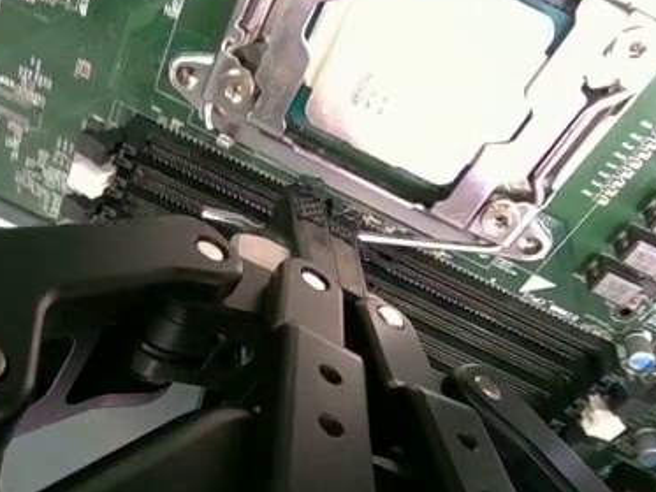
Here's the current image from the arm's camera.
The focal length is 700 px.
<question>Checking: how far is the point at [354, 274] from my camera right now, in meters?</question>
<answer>approximately 0.137 m</answer>
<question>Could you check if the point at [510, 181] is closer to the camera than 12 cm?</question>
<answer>no</answer>
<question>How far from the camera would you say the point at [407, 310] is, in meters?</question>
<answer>approximately 0.195 m</answer>
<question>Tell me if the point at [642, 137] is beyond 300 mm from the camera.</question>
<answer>no</answer>
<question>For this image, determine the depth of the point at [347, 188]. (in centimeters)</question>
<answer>approximately 17.6 cm</answer>
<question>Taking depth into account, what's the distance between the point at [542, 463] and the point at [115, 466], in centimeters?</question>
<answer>approximately 6.6 cm</answer>
